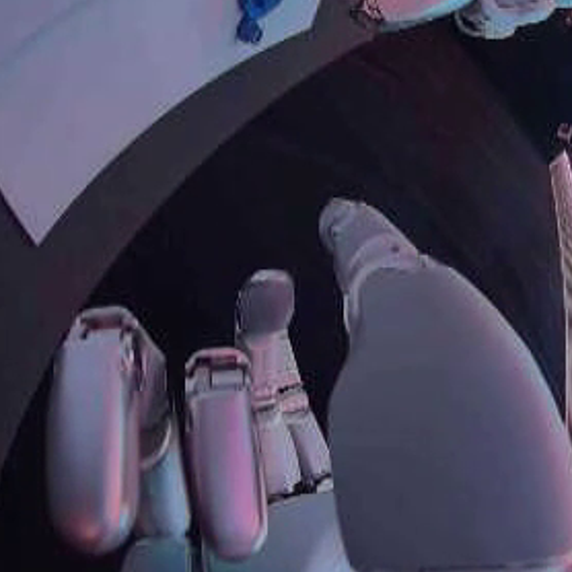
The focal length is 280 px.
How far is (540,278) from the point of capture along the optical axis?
47.76 inches

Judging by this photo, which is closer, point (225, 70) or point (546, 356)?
point (225, 70)

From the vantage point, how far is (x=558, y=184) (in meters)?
1.727

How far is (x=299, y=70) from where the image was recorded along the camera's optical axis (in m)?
0.445

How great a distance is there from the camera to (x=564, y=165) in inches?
67.34

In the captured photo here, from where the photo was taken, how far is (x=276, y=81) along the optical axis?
1.320 ft

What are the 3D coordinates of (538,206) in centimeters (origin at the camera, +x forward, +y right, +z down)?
(143.6, 178.9, -53.8)

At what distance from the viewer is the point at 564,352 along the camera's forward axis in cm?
122.4

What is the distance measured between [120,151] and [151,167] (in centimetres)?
6.1

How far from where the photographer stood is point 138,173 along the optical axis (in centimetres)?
25.0

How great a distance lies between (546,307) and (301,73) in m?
1.752

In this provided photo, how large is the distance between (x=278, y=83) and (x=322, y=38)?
112 mm

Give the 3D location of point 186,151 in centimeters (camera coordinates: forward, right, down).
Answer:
(30.9, -12.0, -12.7)

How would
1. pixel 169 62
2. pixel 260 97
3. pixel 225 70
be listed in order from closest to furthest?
pixel 169 62
pixel 225 70
pixel 260 97

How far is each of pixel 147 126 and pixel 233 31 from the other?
0.108m

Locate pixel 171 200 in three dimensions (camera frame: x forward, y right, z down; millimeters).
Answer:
(345, -149, -89)

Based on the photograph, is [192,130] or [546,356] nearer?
[192,130]

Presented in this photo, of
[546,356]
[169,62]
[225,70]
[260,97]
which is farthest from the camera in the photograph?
[546,356]

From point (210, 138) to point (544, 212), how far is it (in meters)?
2.350

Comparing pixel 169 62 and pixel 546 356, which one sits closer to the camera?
pixel 169 62

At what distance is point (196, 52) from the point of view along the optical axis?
212 mm

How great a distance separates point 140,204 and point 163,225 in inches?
2.35

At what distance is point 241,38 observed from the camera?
0.786 ft
